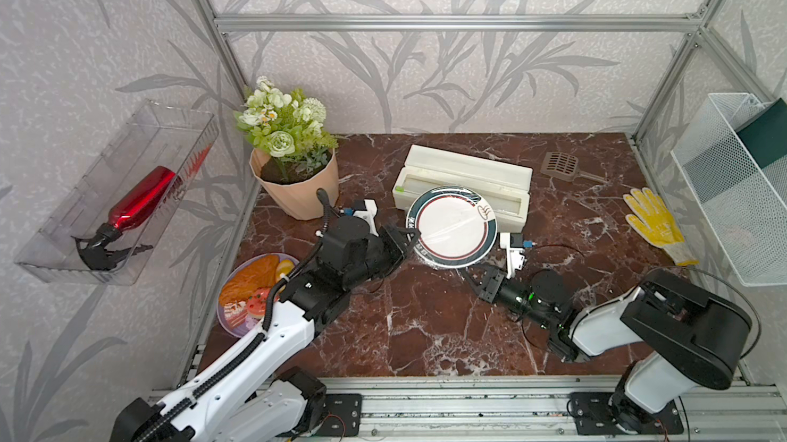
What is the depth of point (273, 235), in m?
1.015
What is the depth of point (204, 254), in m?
0.954
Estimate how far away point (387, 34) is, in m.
1.014
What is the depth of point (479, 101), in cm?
118.2
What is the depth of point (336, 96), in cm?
115.9
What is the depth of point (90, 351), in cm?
64.8
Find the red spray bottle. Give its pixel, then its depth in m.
(100, 250), 0.598 m
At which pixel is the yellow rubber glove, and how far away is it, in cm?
(650, 226), 101.6 cm
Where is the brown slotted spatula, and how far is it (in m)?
(562, 165), 1.127 m
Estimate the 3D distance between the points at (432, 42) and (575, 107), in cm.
49.3
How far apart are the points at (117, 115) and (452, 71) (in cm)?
75.7
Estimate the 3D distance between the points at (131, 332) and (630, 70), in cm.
131.2
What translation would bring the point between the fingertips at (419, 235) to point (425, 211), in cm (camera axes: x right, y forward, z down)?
1.1, 3.4, -4.4
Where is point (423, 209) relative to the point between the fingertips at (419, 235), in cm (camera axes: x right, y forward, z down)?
0.5, 3.3, -4.8
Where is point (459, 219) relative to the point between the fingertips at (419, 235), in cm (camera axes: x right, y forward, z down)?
8.0, 2.0, -2.9
